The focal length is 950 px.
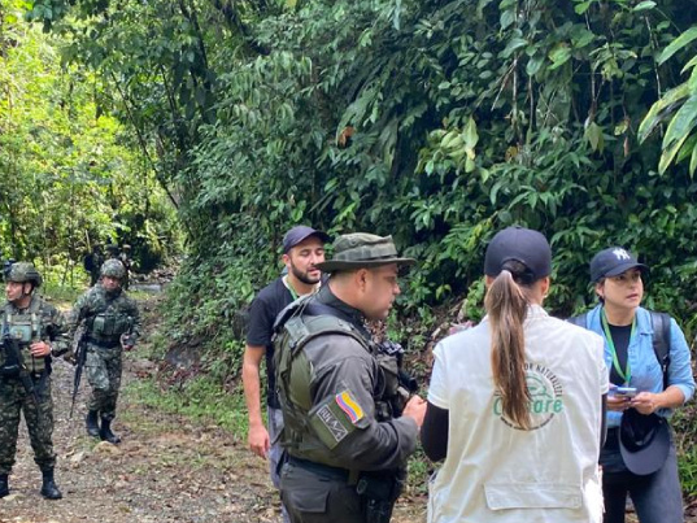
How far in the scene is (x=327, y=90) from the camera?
33.0 feet

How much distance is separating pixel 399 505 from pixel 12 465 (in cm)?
290

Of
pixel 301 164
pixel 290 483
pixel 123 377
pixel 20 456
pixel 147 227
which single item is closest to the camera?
pixel 290 483

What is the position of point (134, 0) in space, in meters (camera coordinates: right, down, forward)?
(-3.10, -3.80, 13.43)

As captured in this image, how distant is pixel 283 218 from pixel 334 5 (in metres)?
2.77

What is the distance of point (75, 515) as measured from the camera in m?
6.66

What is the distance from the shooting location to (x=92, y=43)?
44.3 ft

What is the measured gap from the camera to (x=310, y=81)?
1013cm

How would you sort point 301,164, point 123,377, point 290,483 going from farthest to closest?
point 123,377
point 301,164
point 290,483

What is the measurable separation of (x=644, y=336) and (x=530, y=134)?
13.4 feet

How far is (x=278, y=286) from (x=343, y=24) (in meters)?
4.97

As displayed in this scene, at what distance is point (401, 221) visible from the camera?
9.56 meters

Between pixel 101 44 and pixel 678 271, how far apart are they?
918 cm

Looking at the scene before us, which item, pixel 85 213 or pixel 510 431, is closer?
pixel 510 431

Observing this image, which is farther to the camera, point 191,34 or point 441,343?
point 191,34

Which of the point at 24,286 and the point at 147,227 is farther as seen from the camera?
the point at 147,227

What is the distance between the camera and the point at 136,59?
13.4 m

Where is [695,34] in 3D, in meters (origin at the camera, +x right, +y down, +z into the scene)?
(2.22, -1.48, 6.54)

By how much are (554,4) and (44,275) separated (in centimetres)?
1739

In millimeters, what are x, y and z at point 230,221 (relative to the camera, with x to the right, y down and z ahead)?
(-1656, -564, 13214)

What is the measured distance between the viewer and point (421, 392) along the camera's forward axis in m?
8.53

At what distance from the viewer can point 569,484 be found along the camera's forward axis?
8.83ft

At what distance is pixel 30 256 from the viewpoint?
22.5 m
